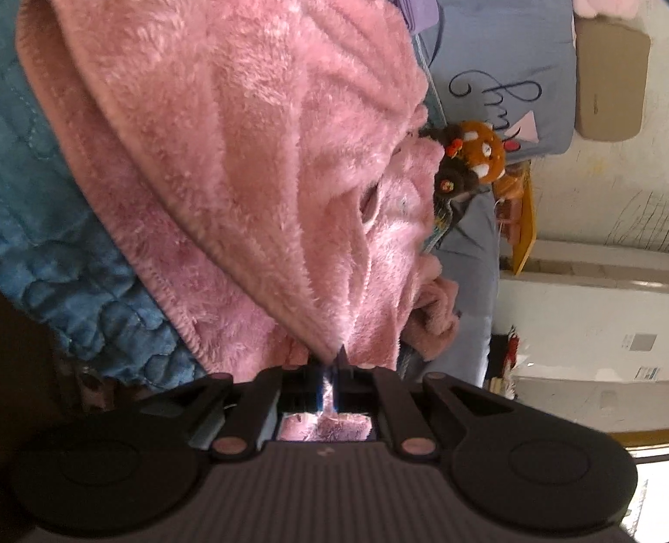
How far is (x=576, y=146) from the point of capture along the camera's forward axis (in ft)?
2.687

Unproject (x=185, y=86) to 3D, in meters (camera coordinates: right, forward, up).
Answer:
(-0.061, 0.106, 0.077)

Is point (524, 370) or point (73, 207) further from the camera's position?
point (524, 370)

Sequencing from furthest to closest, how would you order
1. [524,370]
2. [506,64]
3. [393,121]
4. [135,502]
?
1. [524,370]
2. [506,64]
3. [393,121]
4. [135,502]

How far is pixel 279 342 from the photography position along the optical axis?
202 mm

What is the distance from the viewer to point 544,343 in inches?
38.64

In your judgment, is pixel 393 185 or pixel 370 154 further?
pixel 393 185

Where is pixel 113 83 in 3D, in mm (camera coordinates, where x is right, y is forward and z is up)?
(-80, 80, 69)

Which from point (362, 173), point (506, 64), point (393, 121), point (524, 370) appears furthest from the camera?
point (524, 370)

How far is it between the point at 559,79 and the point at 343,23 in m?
0.716

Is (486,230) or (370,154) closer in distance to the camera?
(370,154)

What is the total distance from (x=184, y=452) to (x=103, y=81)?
0.395ft

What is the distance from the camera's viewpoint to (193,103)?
11.1cm

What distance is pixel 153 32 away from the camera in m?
0.083

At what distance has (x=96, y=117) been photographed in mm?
85

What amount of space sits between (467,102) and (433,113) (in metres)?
0.100

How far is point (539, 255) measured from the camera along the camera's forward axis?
3.401 feet

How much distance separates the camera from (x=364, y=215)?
0.312 m

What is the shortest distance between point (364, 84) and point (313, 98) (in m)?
0.109

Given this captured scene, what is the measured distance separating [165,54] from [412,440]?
153mm

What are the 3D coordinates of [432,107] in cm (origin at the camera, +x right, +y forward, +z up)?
(24.6, 69.3, 40.6)

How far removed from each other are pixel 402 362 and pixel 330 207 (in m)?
0.426

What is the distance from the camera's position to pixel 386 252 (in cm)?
37.8
